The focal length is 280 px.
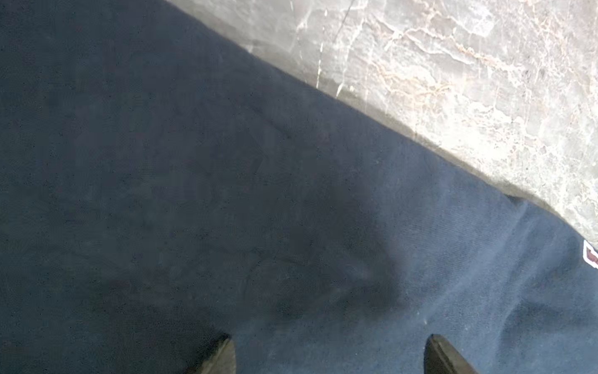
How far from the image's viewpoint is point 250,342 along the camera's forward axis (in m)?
0.096

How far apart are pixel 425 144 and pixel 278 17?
7.8 centimetres

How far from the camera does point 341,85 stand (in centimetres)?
10.8

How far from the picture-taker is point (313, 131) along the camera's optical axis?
0.097 m

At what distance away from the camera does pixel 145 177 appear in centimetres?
8.6

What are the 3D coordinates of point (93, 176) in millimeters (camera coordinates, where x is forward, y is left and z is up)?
(83, 55, 2)

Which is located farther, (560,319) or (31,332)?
(560,319)

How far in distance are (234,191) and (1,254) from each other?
0.058 metres

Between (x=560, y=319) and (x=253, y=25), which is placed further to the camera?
(x=560, y=319)

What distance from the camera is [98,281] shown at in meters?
0.084

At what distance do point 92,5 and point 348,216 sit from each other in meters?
0.092

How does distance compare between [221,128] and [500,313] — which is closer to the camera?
[221,128]

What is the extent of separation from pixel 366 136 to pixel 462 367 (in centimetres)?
7.4

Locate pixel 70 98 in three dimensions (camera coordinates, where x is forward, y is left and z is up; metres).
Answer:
(0.080, 0.058, 0.021)

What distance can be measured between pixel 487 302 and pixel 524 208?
0.169 feet

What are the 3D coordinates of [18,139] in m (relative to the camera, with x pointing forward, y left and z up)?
(0.078, 0.068, 0.010)

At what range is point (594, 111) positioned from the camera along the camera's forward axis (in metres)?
0.171

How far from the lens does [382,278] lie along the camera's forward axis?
0.110m

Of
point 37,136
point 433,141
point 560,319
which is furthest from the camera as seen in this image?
point 560,319

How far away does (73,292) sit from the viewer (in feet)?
0.272

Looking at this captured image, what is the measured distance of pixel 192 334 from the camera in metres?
0.091

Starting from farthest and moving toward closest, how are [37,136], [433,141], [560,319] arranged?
[560,319] → [433,141] → [37,136]
